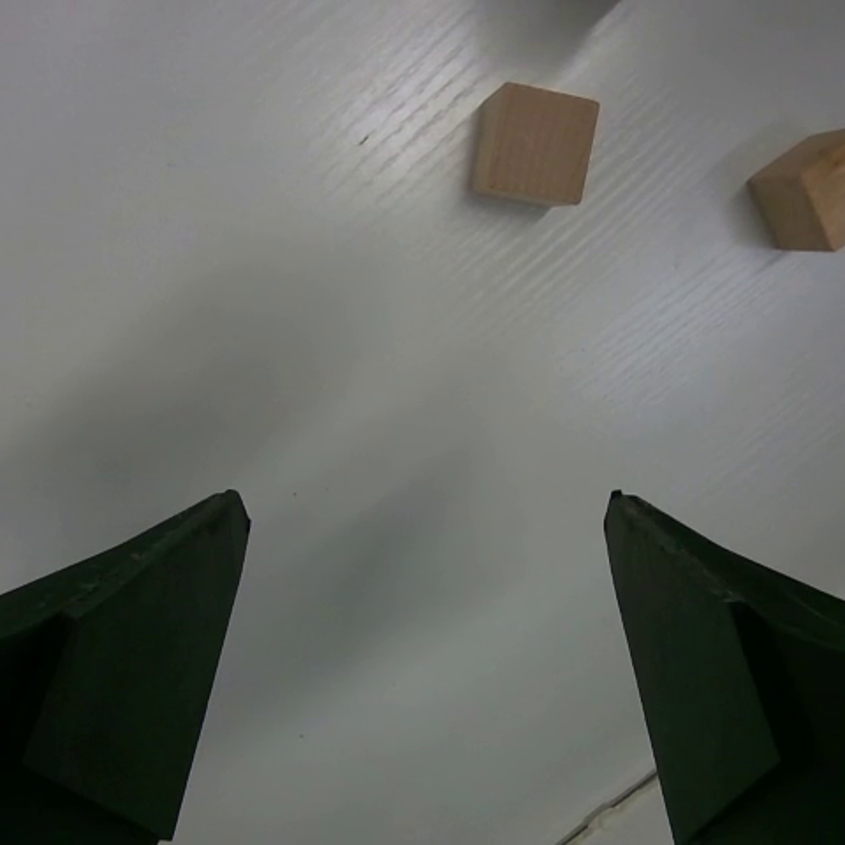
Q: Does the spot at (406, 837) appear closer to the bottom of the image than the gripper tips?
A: Yes.
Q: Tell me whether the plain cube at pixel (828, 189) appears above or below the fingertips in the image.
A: Above.
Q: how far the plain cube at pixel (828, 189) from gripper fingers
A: Roughly 173 millimeters.
